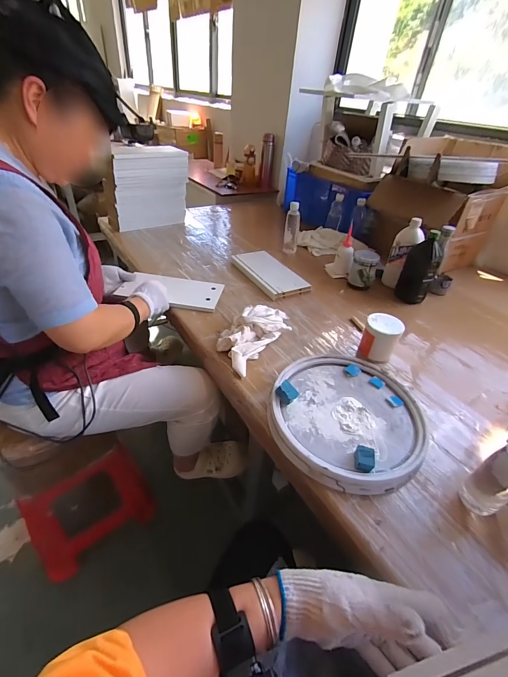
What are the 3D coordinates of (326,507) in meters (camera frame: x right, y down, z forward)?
(0.119, 0.275, 0.511)

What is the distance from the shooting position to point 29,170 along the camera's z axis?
582 mm

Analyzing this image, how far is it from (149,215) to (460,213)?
49.12 inches

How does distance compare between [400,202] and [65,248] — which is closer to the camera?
[65,248]

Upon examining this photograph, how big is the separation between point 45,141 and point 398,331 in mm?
829

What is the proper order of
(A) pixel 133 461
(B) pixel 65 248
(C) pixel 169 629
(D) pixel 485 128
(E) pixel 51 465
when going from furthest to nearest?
(D) pixel 485 128 → (A) pixel 133 461 → (E) pixel 51 465 → (B) pixel 65 248 → (C) pixel 169 629

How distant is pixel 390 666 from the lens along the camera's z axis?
32.5 centimetres

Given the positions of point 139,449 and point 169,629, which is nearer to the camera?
point 169,629

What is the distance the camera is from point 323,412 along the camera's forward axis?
62.4 centimetres

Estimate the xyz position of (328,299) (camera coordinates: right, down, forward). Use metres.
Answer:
(0.252, -0.131, 1.060)

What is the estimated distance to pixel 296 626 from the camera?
0.32m

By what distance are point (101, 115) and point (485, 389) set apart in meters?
1.05

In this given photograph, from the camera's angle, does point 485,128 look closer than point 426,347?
No

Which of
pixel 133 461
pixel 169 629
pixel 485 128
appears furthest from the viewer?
pixel 485 128

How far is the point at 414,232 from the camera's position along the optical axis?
3.464ft

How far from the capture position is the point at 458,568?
0.45 meters

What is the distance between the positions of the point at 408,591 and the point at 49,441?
76.8cm

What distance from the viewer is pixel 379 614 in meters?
0.29

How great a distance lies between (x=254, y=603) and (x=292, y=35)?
2.33m

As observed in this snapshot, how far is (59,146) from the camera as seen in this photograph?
1.965ft

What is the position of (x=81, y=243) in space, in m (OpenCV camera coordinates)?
(-0.365, -0.202, 0.662)

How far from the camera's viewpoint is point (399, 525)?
1.586 ft

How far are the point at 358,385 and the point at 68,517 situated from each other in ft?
4.04
